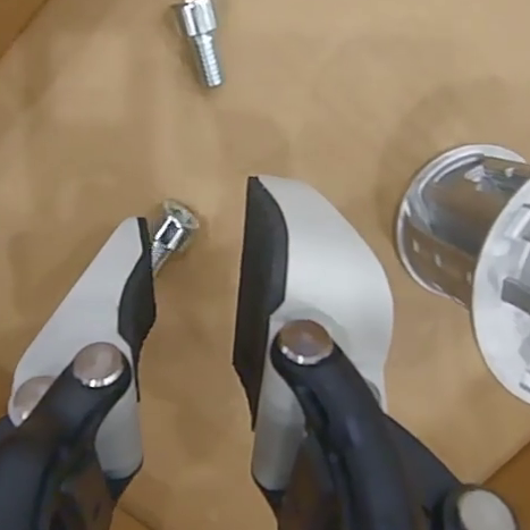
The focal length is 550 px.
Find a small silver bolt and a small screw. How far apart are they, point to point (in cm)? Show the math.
Small silver bolt: pixel (196, 10), depth ≈ 13.1 cm
Small screw: pixel (171, 235), depth ≈ 14.9 cm
Gap in the image plane ≈ 5.6 cm
Depth gap = 14.9 − 13.1 = 1.8 cm
Distance = √(gap in the image plane² + depth gap²) = √(5.6² + 1.8²) = 5.9 cm
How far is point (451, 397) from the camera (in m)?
0.176
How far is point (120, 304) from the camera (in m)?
0.100
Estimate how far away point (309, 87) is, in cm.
15.1
